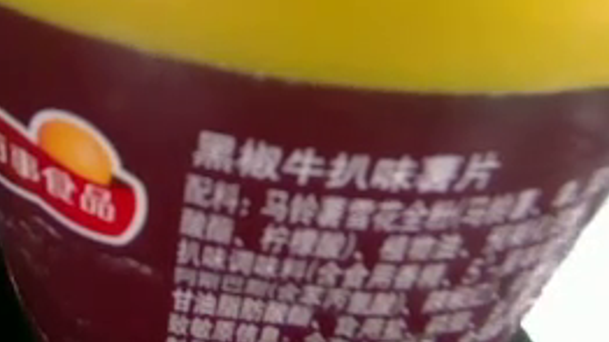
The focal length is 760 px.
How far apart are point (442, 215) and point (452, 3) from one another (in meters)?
0.015

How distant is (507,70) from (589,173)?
0.013m

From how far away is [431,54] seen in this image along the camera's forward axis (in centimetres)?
3.8

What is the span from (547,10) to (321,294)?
23mm

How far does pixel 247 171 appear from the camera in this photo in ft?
0.144

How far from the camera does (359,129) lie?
42 mm

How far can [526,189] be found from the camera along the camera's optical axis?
0.157 feet

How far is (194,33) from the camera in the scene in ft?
0.119

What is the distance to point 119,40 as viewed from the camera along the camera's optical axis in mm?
37

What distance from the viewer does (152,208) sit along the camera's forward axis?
0.047 meters

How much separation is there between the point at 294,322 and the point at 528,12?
2.6cm

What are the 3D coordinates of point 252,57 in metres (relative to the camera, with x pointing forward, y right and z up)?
(0.037, -0.003, 0.006)

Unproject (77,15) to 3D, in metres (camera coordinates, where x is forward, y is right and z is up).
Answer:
(0.036, -0.011, 0.008)

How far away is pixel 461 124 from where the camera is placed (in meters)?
0.043

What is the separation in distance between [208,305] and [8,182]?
1.6cm

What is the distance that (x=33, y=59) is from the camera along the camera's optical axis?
4.0 centimetres

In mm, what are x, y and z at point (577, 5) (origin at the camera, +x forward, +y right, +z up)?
(38, 12, 7)
